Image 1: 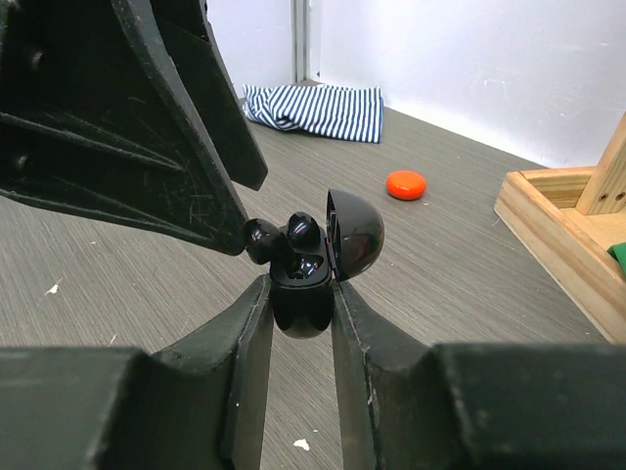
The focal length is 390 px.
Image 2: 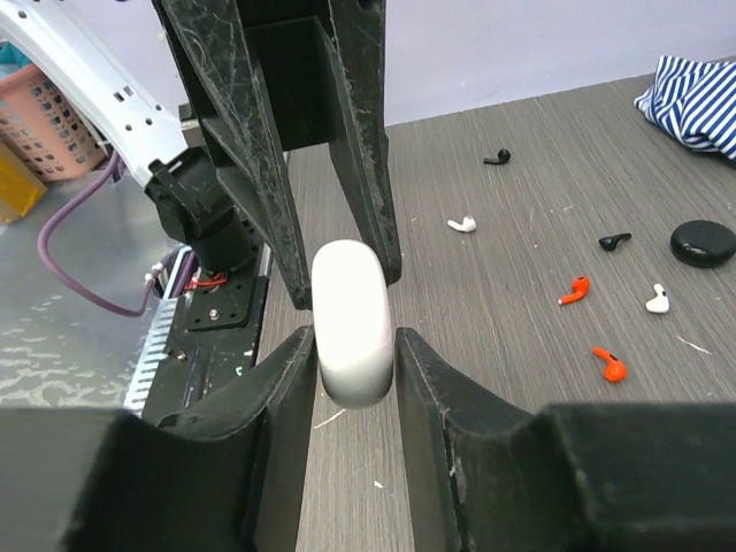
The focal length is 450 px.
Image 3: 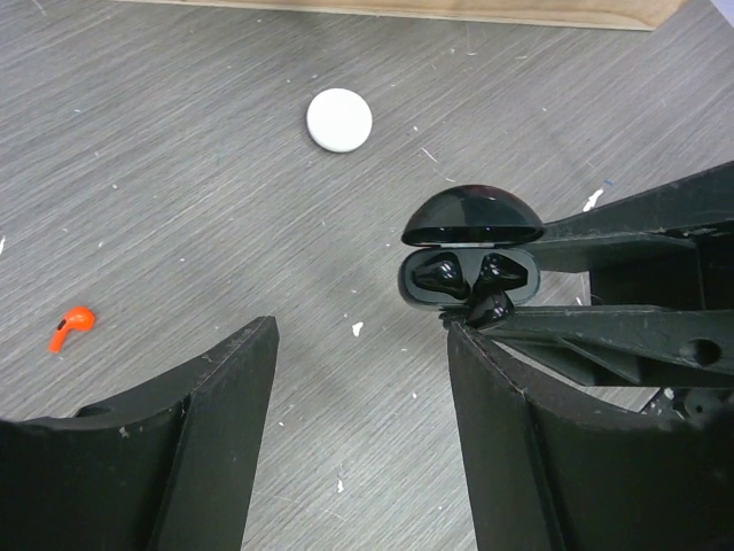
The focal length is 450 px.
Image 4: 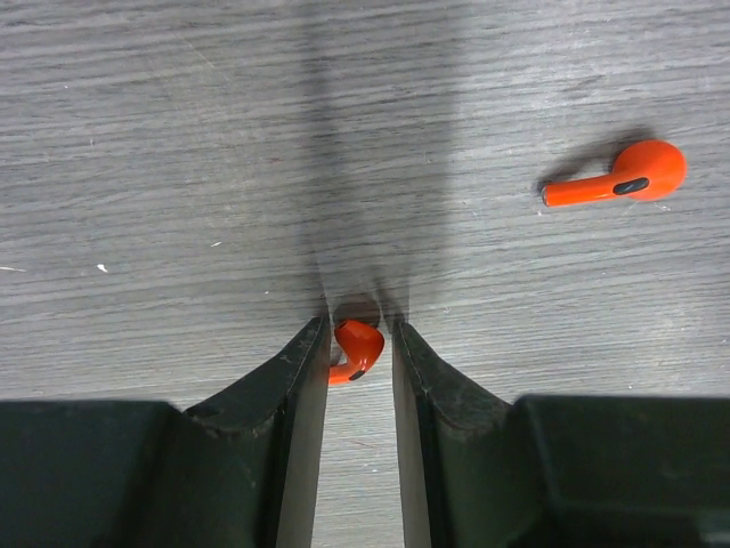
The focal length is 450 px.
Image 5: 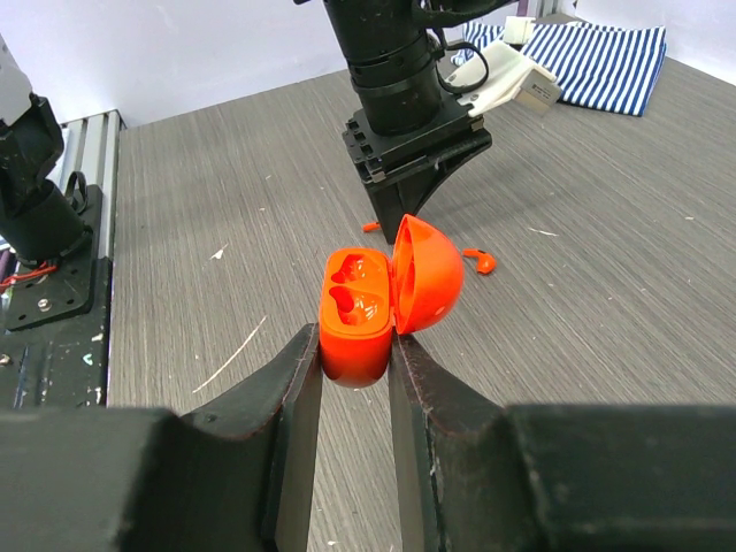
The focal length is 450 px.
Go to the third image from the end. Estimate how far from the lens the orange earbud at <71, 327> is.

~28.0 centimetres

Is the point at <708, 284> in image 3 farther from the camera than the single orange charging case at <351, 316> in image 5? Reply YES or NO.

YES

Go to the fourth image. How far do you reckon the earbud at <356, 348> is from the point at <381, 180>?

~5.6 centimetres

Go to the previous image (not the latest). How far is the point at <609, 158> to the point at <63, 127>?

~13.8 centimetres

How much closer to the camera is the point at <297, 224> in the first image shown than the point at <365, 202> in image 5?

30.6 centimetres

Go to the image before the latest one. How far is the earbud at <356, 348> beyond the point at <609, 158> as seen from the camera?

~2.8 centimetres

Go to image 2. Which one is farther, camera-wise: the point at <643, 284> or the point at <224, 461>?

the point at <643, 284>

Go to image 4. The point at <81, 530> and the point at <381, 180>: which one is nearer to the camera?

the point at <81, 530>

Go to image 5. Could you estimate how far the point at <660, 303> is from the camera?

~32.7 centimetres

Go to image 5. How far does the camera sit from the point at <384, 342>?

~12.1 centimetres

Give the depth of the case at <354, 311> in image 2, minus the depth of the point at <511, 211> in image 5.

-29.9 centimetres

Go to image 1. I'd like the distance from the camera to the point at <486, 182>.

~51.3 centimetres

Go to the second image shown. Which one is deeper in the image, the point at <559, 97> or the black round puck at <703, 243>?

the point at <559, 97>

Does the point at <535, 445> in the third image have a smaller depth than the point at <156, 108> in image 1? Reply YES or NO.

YES

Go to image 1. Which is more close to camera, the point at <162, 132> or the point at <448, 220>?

the point at <162, 132>

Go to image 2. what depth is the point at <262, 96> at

~12.3 centimetres

